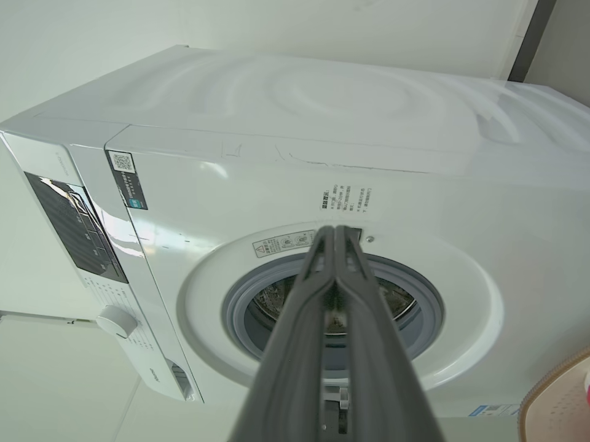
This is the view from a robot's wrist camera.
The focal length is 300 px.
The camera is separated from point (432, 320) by 17.6 inches.
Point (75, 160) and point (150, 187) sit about 2.9 inches from each other.
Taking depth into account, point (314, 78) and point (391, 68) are 9.8 inches apart.
